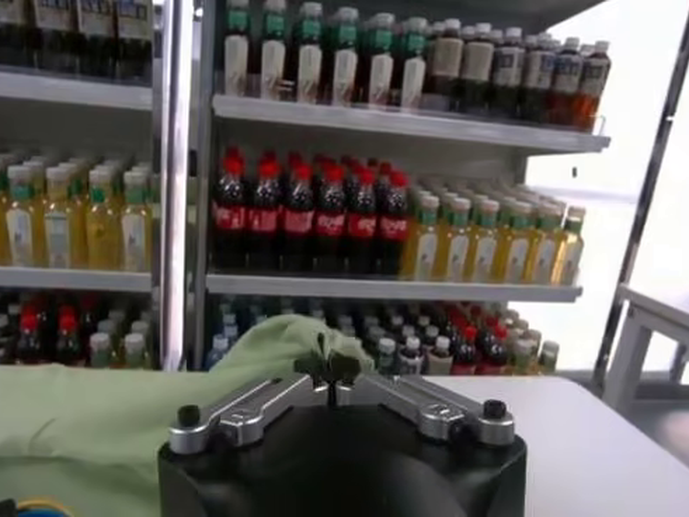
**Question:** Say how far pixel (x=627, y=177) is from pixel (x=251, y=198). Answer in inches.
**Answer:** around 58.1in

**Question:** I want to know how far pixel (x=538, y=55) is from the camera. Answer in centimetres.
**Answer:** around 103.2cm

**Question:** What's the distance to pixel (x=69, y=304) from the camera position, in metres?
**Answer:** around 1.008m

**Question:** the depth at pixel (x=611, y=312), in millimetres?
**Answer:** around 1062mm

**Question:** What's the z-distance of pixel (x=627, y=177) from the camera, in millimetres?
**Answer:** around 1762mm

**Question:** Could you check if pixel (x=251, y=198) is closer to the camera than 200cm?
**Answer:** yep

